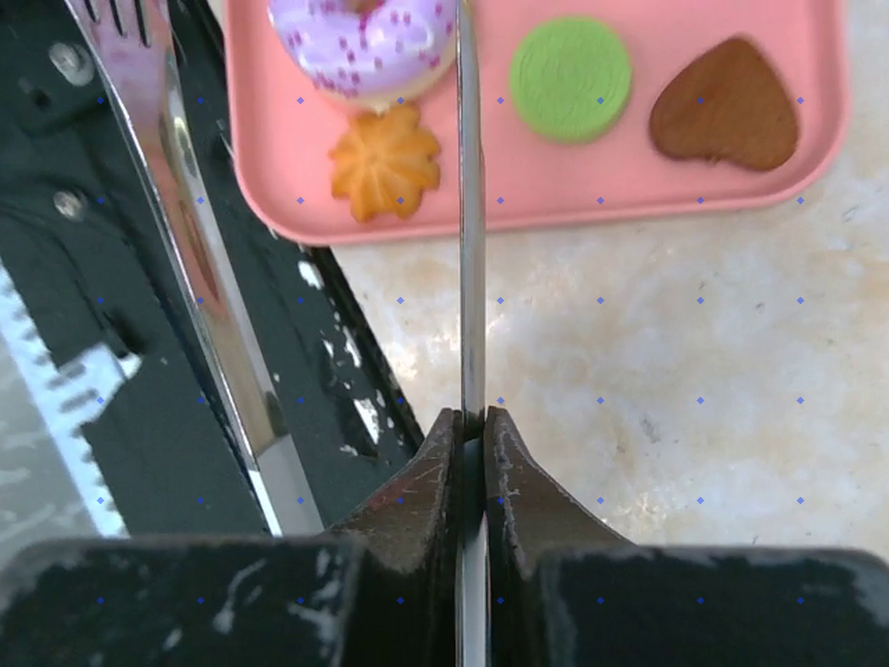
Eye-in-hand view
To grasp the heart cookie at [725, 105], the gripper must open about 5 centimeters.
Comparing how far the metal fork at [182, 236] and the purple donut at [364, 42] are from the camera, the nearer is the metal fork.
